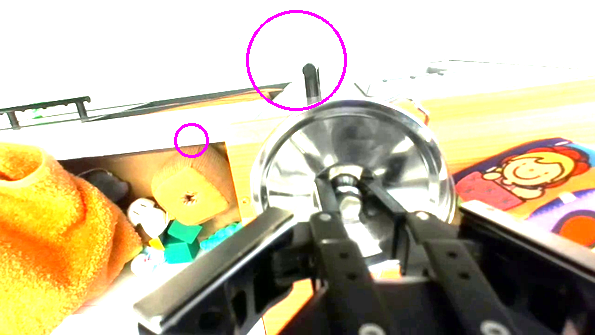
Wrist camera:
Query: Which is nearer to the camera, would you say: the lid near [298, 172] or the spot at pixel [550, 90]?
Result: The lid near [298, 172].
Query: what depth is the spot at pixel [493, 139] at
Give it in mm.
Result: 250 millimeters.
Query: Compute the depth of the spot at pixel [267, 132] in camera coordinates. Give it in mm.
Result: 258 millimeters.
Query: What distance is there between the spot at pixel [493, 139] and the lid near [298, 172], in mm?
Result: 160 millimeters.
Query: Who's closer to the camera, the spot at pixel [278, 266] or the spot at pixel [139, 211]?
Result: The spot at pixel [278, 266].
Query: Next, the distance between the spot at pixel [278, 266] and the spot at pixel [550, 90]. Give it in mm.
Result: 234 millimeters.
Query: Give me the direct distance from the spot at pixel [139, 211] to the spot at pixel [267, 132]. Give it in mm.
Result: 186 millimeters.
